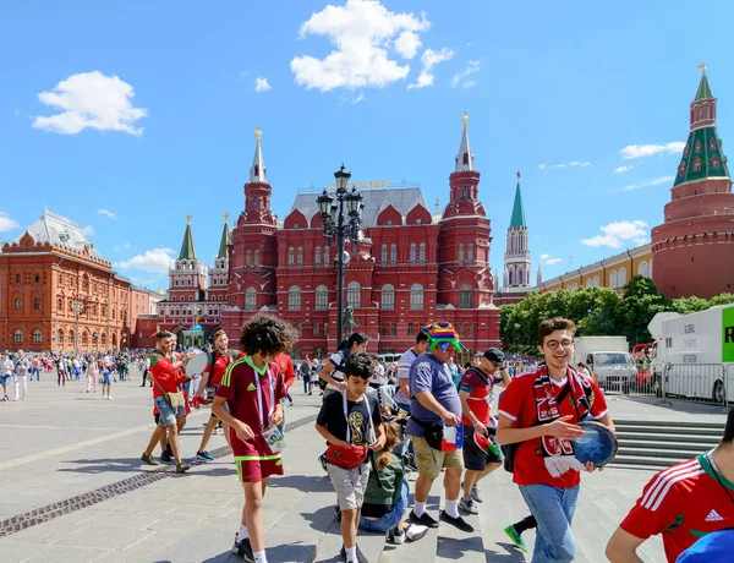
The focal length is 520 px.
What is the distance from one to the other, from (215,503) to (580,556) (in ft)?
11.6

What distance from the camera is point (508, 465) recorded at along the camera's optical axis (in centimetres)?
332

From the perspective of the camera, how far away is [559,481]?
314 cm

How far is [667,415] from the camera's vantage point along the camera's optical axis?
36.7 ft

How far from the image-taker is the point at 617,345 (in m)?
26.0

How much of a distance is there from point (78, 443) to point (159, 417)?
271 centimetres

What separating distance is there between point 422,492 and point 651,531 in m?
2.98

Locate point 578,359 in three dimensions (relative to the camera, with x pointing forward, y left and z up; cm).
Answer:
(2666, -1089, -401)

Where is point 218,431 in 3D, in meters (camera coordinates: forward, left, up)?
(10.05, 2.89, -2.92)

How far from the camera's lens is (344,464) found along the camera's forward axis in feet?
12.3

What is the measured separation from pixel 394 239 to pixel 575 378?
53.4 m

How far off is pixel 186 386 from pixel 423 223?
46.2 m

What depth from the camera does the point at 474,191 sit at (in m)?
55.9

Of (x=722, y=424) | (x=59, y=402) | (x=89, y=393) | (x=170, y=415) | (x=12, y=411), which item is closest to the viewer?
(x=170, y=415)

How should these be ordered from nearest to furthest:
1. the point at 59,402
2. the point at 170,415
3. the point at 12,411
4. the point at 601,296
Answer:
the point at 170,415 < the point at 12,411 < the point at 59,402 < the point at 601,296

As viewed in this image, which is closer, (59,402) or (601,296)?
(59,402)

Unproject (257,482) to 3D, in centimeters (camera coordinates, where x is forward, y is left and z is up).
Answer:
(356, 75, -139)

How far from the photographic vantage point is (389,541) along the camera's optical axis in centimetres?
446

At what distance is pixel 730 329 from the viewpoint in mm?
14406

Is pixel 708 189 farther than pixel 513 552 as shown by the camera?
Yes

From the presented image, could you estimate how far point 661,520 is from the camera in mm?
1936

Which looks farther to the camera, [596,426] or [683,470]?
[596,426]

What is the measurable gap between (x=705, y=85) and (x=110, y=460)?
221 feet
